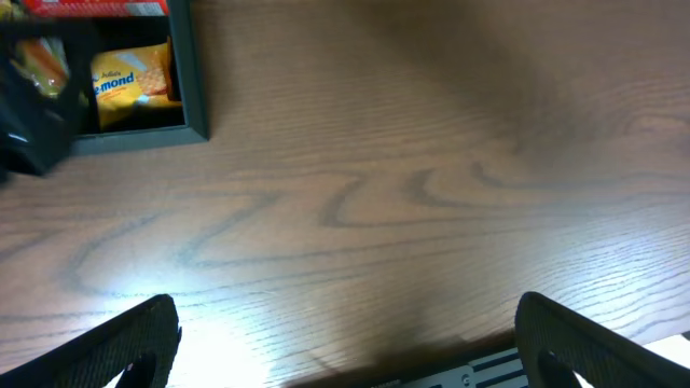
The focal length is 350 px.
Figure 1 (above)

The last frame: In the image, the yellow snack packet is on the left.
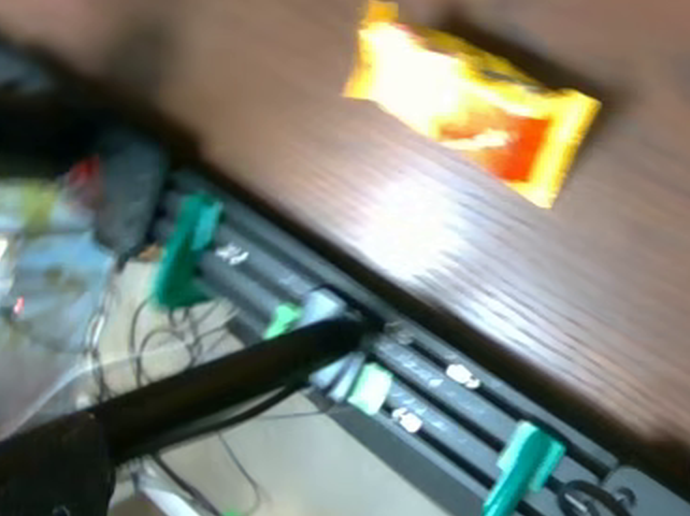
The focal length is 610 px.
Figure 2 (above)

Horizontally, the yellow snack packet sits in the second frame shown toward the right.
